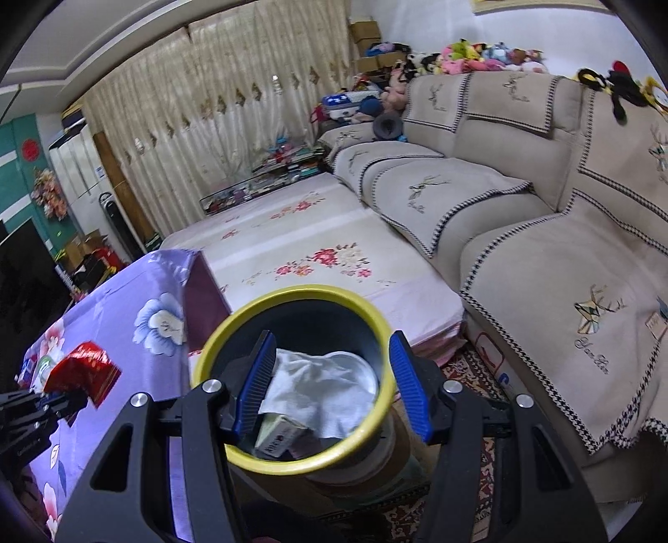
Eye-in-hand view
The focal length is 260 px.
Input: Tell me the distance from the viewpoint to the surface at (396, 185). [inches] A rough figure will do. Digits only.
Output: 42
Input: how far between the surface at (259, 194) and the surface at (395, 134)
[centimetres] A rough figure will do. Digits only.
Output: 133
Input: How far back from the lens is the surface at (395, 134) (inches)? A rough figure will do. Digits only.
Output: 67
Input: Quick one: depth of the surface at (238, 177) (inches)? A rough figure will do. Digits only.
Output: 100
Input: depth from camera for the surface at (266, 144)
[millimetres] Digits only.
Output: 2441
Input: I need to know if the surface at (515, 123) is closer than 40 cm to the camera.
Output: nope
